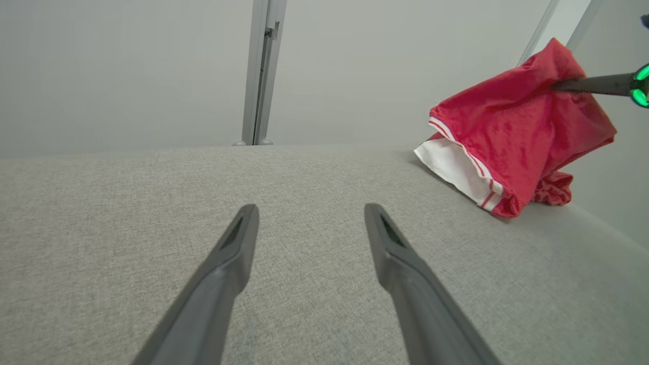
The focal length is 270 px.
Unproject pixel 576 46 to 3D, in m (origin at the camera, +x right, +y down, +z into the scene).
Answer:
(0.828, -0.446, 0.847)

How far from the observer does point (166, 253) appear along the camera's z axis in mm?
166

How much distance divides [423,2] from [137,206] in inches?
30.76

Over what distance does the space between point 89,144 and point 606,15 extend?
4.589 feet

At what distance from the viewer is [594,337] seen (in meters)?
0.200

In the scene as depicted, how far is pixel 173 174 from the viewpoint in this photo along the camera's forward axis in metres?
0.243

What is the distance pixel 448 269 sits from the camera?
0.213 meters

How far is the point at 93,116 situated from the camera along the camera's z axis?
0.445 meters

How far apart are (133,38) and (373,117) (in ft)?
2.021

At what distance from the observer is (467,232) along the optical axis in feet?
0.867

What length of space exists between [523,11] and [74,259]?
1.212 meters

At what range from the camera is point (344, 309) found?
0.162 meters

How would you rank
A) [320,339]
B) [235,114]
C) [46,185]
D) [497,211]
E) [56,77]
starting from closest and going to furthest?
[320,339], [46,185], [497,211], [56,77], [235,114]

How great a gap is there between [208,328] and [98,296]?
11.9 cm

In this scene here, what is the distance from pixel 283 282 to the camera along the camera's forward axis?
166 millimetres

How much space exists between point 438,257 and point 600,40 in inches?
42.75

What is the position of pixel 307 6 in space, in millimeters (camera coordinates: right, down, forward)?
(-36, -369, 546)

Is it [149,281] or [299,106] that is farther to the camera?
[299,106]

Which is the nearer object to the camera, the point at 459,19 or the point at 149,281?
the point at 149,281

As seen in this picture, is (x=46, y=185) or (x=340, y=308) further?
(x=46, y=185)

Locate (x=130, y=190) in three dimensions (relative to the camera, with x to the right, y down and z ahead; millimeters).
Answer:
(-157, 7, 211)

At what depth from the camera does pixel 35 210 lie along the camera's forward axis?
0.567ft

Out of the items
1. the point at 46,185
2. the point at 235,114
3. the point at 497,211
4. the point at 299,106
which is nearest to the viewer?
the point at 46,185
